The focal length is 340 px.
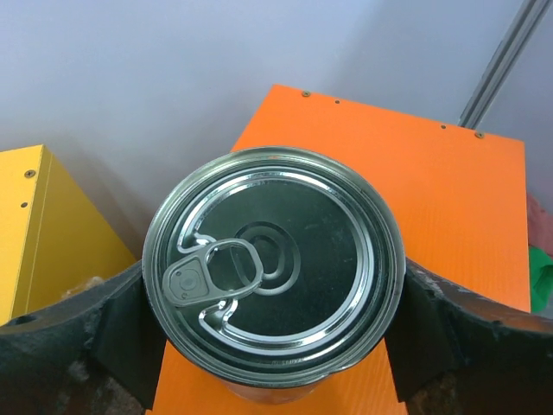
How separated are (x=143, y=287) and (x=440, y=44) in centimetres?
58.0

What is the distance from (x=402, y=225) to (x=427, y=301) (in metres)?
0.163

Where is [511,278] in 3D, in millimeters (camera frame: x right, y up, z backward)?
(151, -47, -220)

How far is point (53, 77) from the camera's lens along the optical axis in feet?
1.038

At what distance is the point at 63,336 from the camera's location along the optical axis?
0.067m

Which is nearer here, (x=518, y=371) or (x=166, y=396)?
(x=518, y=371)

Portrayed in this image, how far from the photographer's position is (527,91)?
61.8 cm

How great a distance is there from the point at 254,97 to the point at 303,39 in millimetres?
92

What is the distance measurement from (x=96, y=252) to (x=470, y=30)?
619mm

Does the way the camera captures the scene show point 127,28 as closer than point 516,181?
No

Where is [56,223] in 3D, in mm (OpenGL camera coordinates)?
(-193, -14, -287)

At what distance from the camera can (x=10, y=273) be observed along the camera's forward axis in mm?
226

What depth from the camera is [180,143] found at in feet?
1.423

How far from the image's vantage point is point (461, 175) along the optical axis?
0.892 feet

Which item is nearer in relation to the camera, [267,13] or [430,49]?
[267,13]

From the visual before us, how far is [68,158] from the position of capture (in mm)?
381

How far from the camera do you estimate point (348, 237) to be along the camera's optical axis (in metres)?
0.108

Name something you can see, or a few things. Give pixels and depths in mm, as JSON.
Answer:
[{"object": "silver-topped can", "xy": [272, 264], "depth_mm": 107}]
